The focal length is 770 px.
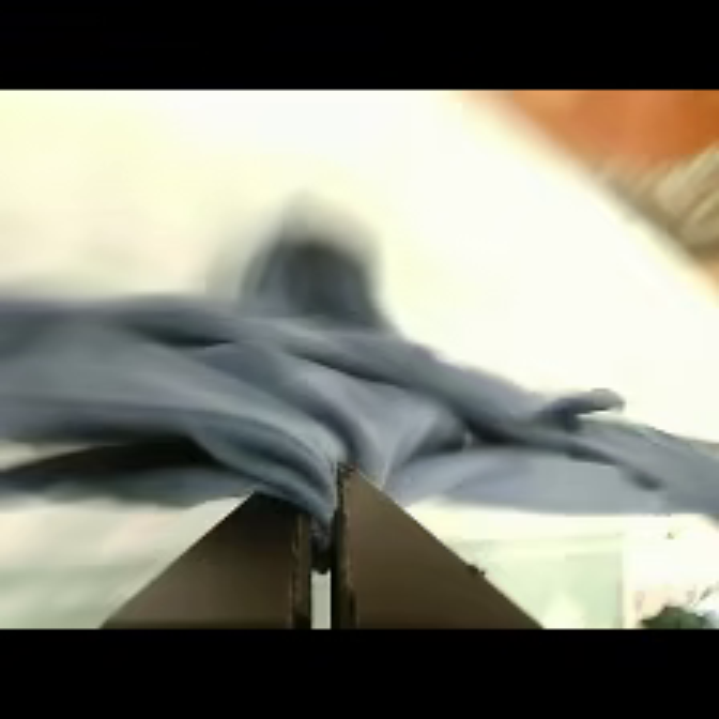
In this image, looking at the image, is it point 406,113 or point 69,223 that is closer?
point 69,223

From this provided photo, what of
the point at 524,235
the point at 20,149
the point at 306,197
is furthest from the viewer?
the point at 524,235

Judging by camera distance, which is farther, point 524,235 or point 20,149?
point 524,235

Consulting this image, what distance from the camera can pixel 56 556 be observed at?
0.411 m

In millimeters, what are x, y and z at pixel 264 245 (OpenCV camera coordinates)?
(-46, -82, 501)

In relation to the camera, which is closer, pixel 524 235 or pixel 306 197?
pixel 306 197

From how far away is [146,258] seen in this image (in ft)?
1.437

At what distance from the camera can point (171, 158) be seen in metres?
0.442

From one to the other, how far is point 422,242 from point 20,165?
13.35 inches

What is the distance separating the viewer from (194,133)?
1.484 feet

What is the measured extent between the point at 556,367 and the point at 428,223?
0.244 meters

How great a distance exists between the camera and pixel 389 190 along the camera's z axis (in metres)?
0.602

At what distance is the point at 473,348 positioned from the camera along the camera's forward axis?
0.692 metres

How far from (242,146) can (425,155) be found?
0.680 feet

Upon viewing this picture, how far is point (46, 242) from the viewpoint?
393mm

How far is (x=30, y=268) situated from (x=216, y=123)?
0.489ft

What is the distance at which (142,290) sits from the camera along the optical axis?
437mm

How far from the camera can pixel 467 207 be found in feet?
2.232

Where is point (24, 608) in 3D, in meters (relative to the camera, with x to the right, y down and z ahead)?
(-0.161, 0.122, 0.399)

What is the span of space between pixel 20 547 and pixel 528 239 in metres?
0.552

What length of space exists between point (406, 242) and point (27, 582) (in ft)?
1.221

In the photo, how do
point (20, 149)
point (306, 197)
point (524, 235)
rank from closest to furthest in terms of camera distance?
point (20, 149)
point (306, 197)
point (524, 235)

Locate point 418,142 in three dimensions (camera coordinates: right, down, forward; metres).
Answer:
(0.069, -0.189, 0.635)
